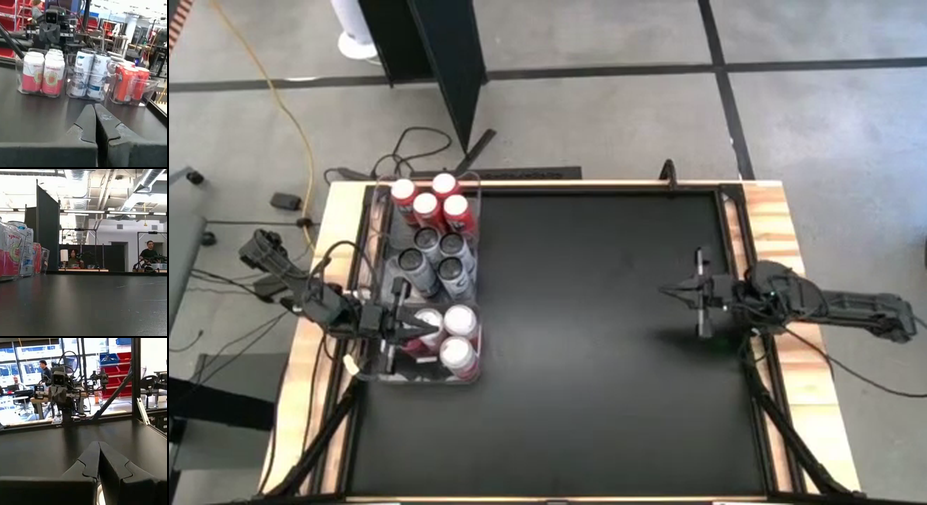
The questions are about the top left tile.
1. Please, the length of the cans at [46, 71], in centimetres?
13
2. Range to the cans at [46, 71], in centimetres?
50
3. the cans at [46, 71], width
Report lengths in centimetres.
6
